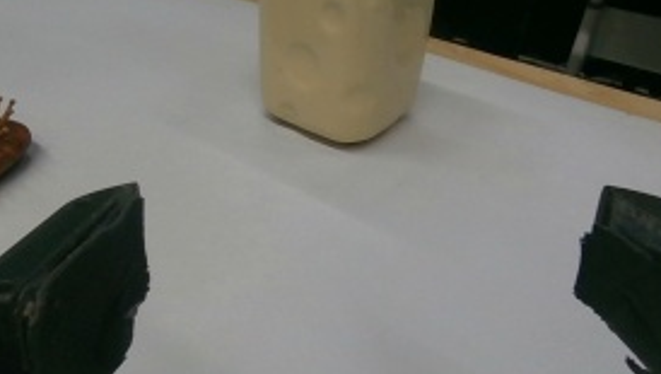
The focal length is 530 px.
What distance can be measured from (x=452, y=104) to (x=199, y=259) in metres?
0.225

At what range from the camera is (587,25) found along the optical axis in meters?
1.563

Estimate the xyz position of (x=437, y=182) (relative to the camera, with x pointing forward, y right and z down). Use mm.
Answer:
(293, 59, -3)

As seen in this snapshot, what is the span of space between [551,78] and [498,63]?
0.158 feet

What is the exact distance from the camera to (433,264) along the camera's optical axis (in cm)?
23.8

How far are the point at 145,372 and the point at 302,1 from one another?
19.4 cm

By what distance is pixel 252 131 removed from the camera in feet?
1.060

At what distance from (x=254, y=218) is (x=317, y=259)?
0.040 m

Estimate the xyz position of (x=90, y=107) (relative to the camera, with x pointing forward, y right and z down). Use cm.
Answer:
(33.4, -15.6, -5.2)

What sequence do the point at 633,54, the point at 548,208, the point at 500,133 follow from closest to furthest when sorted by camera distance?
the point at 548,208
the point at 500,133
the point at 633,54

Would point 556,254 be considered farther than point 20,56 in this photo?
No

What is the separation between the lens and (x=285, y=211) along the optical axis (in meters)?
0.261

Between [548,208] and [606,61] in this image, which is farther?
[606,61]

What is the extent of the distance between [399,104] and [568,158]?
0.356 feet

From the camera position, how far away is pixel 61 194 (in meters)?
0.258

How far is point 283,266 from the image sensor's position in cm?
22.9

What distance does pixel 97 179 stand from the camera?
0.270 metres

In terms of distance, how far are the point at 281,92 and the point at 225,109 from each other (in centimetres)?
5.0

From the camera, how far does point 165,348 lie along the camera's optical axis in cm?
19.0

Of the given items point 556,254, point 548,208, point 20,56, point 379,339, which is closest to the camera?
point 379,339

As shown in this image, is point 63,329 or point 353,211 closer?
point 63,329

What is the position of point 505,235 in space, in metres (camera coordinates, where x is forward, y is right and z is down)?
(0.259, 0.085, 0.023)

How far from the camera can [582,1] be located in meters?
1.577
